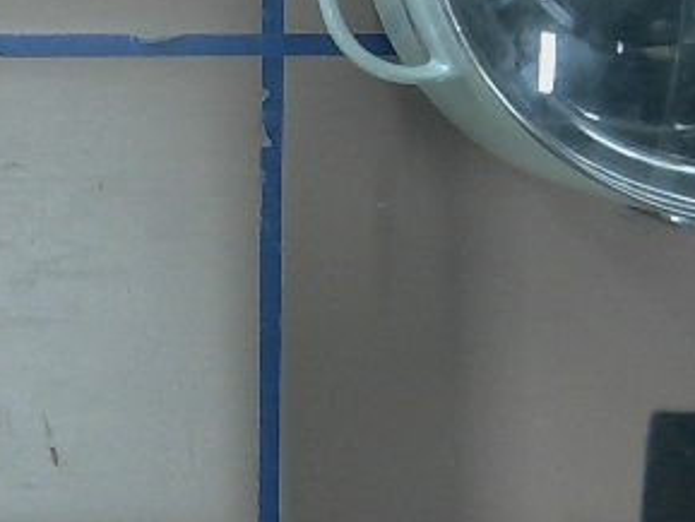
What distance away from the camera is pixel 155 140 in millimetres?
499

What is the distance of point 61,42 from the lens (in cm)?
48.3

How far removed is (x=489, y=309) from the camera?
0.537m

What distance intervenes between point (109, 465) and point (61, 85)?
180 mm

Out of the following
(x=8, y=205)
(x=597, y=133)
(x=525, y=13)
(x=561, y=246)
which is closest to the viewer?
(x=597, y=133)

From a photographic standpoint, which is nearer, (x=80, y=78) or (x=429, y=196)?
(x=80, y=78)

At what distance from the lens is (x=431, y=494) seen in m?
0.554

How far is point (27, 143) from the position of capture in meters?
0.492

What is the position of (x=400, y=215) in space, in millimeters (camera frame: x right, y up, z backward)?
(24, 21, -521)

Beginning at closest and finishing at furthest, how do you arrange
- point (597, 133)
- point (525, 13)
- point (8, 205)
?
point (597, 133) → point (525, 13) → point (8, 205)

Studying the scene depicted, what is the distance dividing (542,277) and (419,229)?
0.062 m

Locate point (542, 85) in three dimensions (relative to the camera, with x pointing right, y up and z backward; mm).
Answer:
(66, 60, -389)

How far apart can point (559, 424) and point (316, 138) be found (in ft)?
0.590

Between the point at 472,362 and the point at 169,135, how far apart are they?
6.96 inches

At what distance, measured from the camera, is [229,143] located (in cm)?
50.4

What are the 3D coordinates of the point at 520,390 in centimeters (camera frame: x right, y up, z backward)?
(8.0, -6.0, -54.8)

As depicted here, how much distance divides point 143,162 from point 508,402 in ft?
0.675

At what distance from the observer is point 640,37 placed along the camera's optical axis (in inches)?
18.17

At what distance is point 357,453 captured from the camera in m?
0.544

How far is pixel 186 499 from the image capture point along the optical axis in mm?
538

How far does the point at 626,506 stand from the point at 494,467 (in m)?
0.068

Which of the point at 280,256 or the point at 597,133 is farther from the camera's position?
the point at 280,256

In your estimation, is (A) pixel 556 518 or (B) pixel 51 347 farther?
(A) pixel 556 518
